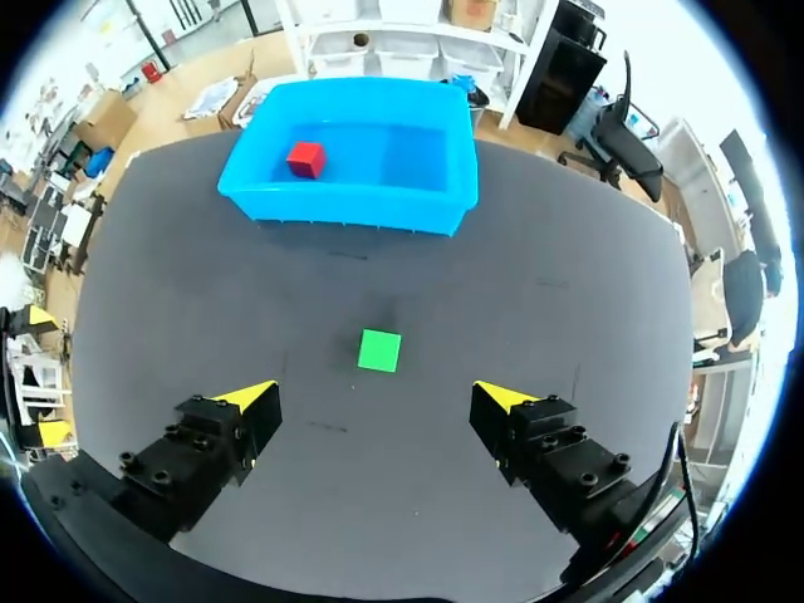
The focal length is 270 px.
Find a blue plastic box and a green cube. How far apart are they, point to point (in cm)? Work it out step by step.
Blue plastic box: at (353, 207), depth ~ 21.9 cm
Green cube: at (380, 351), depth ~ 19.9 cm
Gap in the image plane ~ 11.9 cm
Depth gap = 21.9 - 19.9 = 2.0 cm
Total distance = sqrt(gap in the image plane**2 + depth gap**2) = sqrt(11.9**2 + 2.0**2) = 12.1 cm
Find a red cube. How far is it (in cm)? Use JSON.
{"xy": [304, 158], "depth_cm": 23.9}
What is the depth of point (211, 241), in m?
0.25
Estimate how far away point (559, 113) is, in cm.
104.1
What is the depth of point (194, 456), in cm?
4.3
